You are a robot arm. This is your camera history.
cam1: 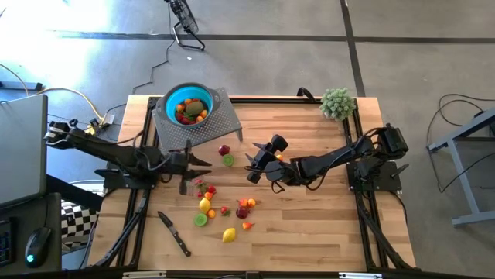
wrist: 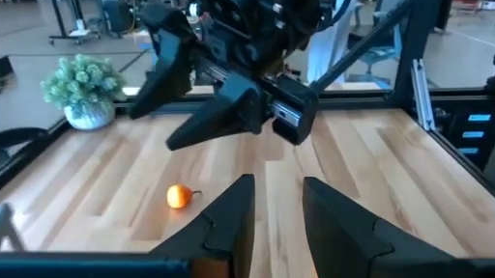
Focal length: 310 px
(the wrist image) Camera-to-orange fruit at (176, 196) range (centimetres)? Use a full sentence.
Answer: Along the camera's viewing axis, the orange fruit at (176, 196) is 42.4 cm out.
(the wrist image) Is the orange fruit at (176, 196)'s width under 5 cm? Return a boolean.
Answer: True
